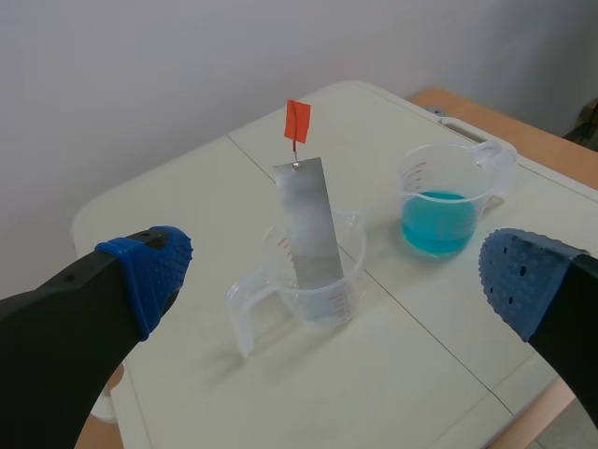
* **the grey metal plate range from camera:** 347 millimetres
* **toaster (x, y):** toaster not visible
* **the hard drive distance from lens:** can't see any hard drive
